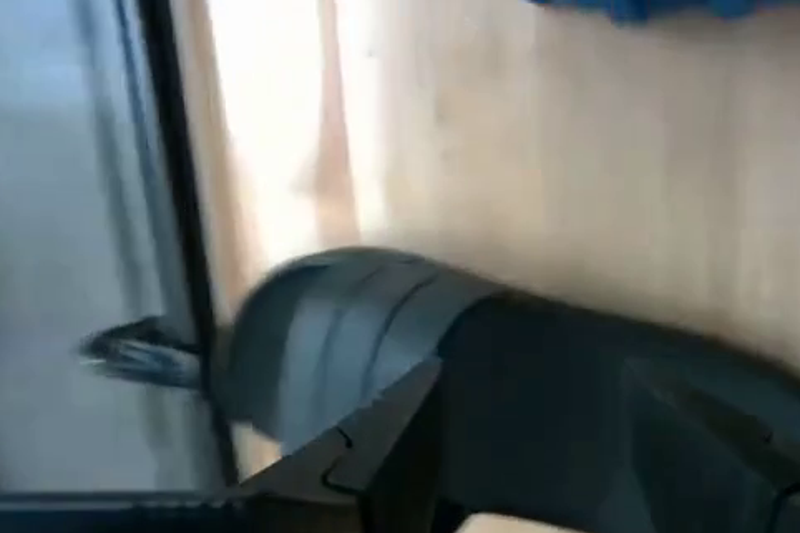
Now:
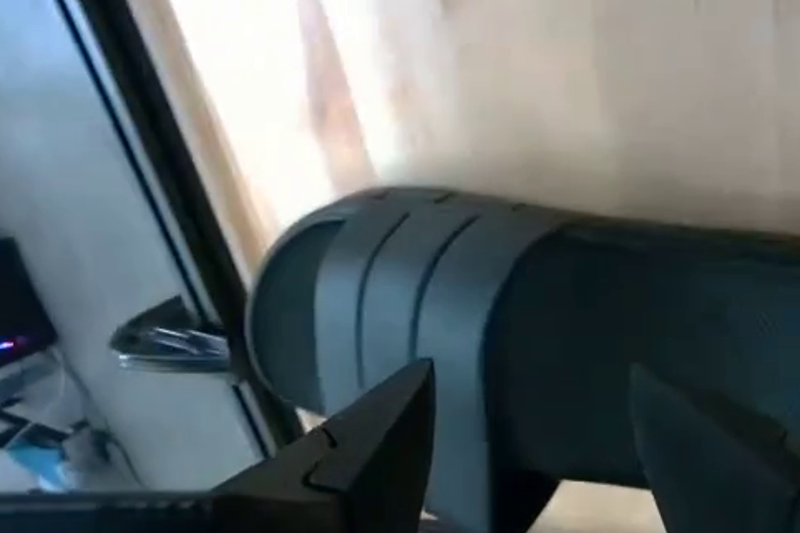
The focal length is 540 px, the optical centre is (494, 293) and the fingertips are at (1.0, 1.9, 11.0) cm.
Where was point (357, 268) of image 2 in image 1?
[335, 303]
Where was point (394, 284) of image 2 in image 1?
[363, 319]
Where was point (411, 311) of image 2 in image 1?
[373, 341]
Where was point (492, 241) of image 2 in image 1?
[445, 296]
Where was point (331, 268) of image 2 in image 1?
[312, 303]
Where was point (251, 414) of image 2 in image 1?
[197, 433]
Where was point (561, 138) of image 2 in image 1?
[510, 230]
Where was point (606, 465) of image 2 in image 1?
[523, 501]
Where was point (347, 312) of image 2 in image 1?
[317, 342]
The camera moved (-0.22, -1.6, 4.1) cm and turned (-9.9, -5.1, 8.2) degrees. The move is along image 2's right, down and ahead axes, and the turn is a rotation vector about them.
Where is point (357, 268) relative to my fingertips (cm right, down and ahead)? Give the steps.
In image 1: (335, 303)
Lens distortion: small
Corrected for the turn = (335, 303) rotated by (9.9, 5.1, -8.2) degrees = (381, 229)
Shift in y = 229 - 268 = -39 px
Pixels from centre = 229 - 293 = -64 px
Depth = (focal length * move down - pixels from centre * move ahead) / shift = (540 * (-1.6) - (-64) * 4.1) / (-39) = (-864 - (-262.4)) / (-39) = -601.6 / (-39) = 15.4 cm
Right of the camera = (x - centre x) * depth / focal length = (357 - 494) * 15.4 / 540 = -3.9 cm
Down from the camera = (y - centre y) * depth / focal length = (268 - 293) * 15.4 / 540 = -0.7 cm
Offset = (right, down, depth) - fingertips = (-3.9, -0.7, 15.4) - (1.0, 1.9, 11.0) = (-4.9, -2.6, 4.4) cm
Would closing now pinch that exact spot? no
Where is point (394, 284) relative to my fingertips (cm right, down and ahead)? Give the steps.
In image 1: (363, 319)
Lens distortion: small
Corrected for the turn = (363, 319) rotated by (9.9, 5.1, -8.2) degrees = (411, 241)
Shift in y = 241 - 284 = -43 px
Pixels from centre = 241 - 293 = -52 px
Depth = (focal length * move down - pixels from centre * move ahead) / shift = (540 * (-1.6) - (-52) * 4.1) / (-43) = (-864 - (-213.2)) / (-43) = -650.8 / (-43) = 15.1 cm
Right of the camera = (x - centre x) * depth / focal length = (394 - 494) * 15.1 / 540 = -2.8 cm
Down from the camera = (y - centre y) * depth / focal length = (284 - 293) * 15.1 / 540 = -0.3 cm
Offset = (right, down, depth) - fingertips = (-2.8, -0.3, 15.1) - (1.0, 1.9, 11.0) = (-3.8, -2.2, 4.1) cm
Would closing now pinch that exact spot? no
